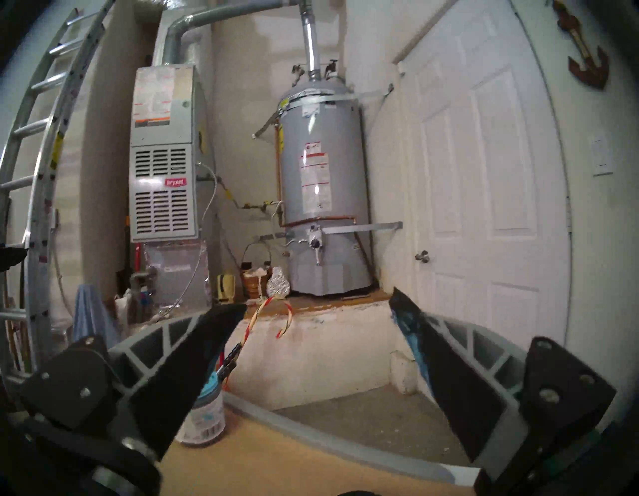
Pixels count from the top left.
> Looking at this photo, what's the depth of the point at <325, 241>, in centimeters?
152.9 centimeters.
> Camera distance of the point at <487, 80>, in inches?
31.9 inches.
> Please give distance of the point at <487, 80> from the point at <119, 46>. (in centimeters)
219.5 centimeters.
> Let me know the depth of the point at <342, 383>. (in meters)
1.448 meters.
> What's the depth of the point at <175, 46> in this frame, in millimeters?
1260 millimeters.
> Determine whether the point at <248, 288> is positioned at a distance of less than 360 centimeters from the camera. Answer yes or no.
Yes.
